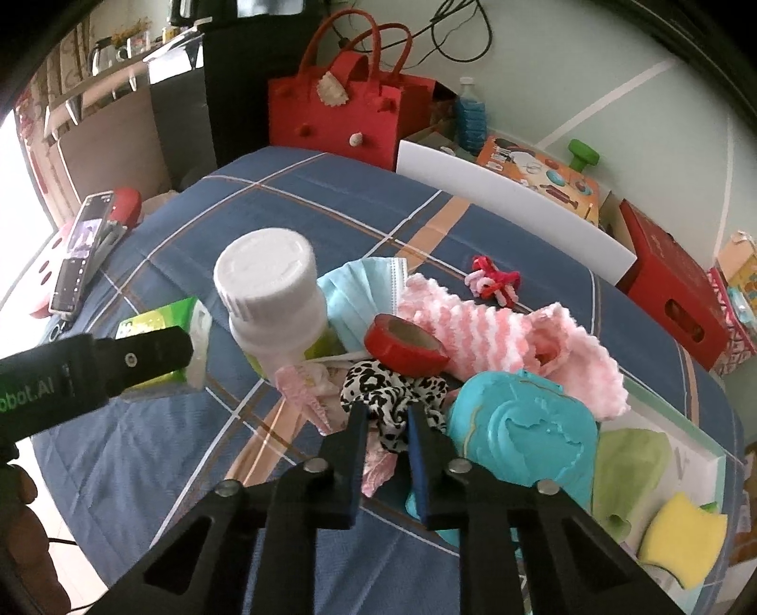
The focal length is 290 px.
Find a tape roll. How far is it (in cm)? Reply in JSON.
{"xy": [402, 343], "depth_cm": 16.1}
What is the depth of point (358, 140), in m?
0.406
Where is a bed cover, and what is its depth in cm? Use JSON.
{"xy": [199, 450], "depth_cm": 15.9}
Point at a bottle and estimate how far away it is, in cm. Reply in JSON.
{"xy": [272, 303], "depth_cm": 11.8}
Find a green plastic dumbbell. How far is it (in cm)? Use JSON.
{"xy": [583, 156], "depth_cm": 40.9}
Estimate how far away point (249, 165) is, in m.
0.359
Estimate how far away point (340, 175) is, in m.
0.352
